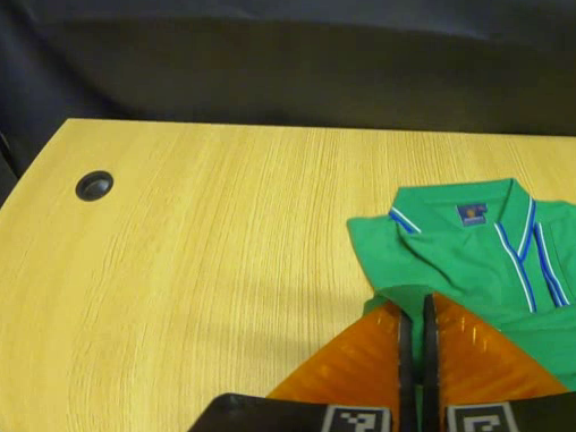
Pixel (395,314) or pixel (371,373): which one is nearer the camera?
pixel (371,373)
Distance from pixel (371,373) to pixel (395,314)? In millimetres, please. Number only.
39
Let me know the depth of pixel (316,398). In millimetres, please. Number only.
85
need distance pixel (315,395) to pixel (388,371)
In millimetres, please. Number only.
23
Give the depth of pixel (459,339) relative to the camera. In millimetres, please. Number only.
104
